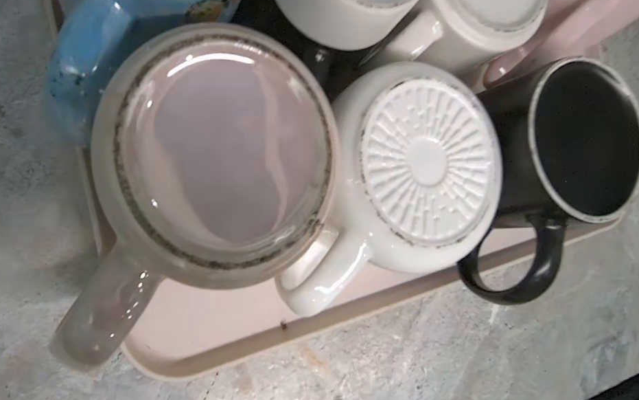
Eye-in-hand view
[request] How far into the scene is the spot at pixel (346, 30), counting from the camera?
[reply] Around 20.3 cm
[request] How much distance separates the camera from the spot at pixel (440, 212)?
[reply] Around 21.4 cm
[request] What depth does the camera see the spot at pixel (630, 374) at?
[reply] Around 38.0 cm
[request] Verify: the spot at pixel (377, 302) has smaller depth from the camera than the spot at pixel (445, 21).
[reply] No
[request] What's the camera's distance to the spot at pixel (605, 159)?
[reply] Around 24.5 cm
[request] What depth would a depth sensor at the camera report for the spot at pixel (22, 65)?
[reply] Around 22.9 cm
